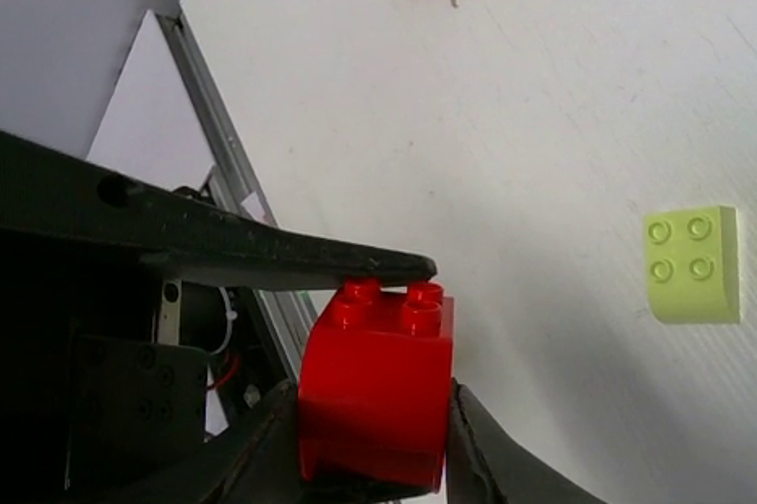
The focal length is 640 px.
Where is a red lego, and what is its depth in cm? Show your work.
Pixel: (375, 389)
Edge pixels: (300, 374), (449, 387)
Apparent span = sqrt((449 - 300)^2 + (387 - 374)^2) = 150 px
Actual span ≈ 3.2 cm
Depth = focal length * actual span / apparent span = 640 * 3.2 / 150 = 13.7 cm
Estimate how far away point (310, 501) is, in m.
0.150
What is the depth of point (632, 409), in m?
0.298
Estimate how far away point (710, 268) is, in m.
0.248
